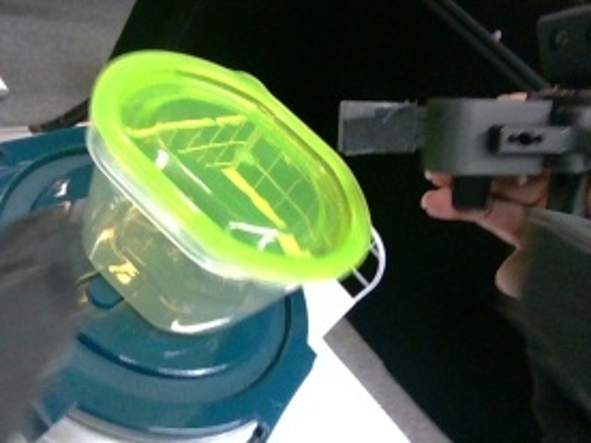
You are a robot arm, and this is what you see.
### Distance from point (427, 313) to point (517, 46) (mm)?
around 677 millimeters

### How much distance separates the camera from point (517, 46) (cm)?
around 105.7 centimeters

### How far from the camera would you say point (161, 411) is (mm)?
around 151 millimeters

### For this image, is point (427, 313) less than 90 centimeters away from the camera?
no

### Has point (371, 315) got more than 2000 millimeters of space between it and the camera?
no

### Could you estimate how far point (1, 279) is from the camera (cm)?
around 6.4 centimeters

